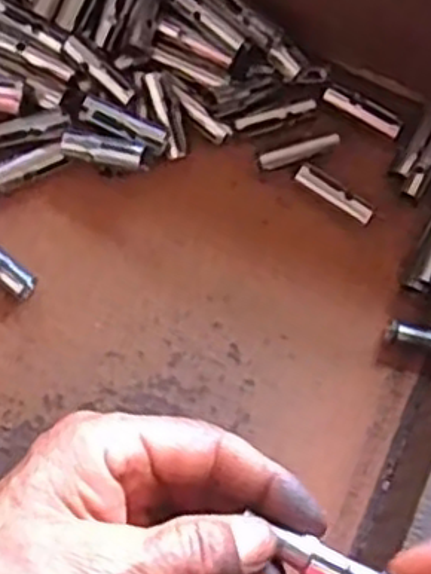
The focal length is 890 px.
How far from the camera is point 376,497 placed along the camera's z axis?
36.3cm

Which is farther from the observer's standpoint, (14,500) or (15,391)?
(15,391)

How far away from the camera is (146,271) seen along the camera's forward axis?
1.252ft

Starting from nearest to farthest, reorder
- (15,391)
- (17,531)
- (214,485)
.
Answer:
(17,531) < (214,485) < (15,391)

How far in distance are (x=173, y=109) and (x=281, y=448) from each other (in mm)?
149

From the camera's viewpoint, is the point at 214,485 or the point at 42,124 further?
the point at 42,124

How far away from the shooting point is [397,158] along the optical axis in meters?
0.391

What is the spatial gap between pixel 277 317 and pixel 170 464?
124mm

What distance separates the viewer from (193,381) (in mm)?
372

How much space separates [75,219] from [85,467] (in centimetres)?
15.0

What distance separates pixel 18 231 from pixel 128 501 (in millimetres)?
153

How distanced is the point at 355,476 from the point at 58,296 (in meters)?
0.145

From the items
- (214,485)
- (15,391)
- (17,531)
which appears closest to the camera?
(17,531)

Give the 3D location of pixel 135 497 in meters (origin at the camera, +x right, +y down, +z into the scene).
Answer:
(-0.024, 0.064, 0.271)

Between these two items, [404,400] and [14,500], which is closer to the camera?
[14,500]

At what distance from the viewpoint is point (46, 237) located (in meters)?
0.382

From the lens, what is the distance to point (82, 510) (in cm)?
25.5

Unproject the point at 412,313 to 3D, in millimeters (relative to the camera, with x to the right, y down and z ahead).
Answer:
(85, 11, 382)

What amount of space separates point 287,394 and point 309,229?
73 millimetres

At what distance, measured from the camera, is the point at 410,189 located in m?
0.387

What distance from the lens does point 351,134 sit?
15.42 inches

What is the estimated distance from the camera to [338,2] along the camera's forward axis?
0.388 meters

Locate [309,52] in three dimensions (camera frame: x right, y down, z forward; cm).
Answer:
(4.2, -10.5, 40.3)
